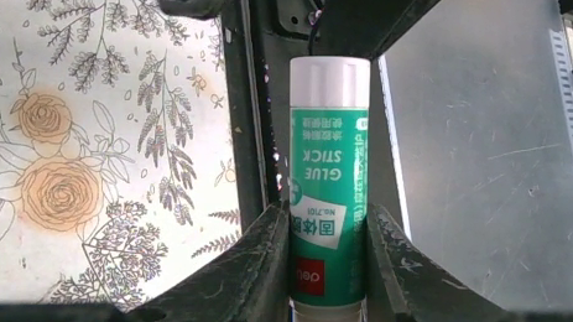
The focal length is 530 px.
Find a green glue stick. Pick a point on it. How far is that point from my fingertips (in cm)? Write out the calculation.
Where the fingertips would meet: at (327, 216), depth ≈ 14.9 cm
Green glue stick: at (327, 78), depth ≈ 12.3 cm
Forward = object depth - fingertip depth = 12.3 - 14.9 = -2.6 cm
Right of the fingertips ≈ 0.0 cm
Down from the fingertips ≈ -3.5 cm
Total distance = sqrt(forward^2 + right^2 + down^2) = sqrt((-2.6)^2 + 0.0^2 + (-3.5)^2) = 4.4 cm
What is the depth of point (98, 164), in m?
0.297
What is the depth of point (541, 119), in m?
0.642
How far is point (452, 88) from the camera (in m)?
0.532
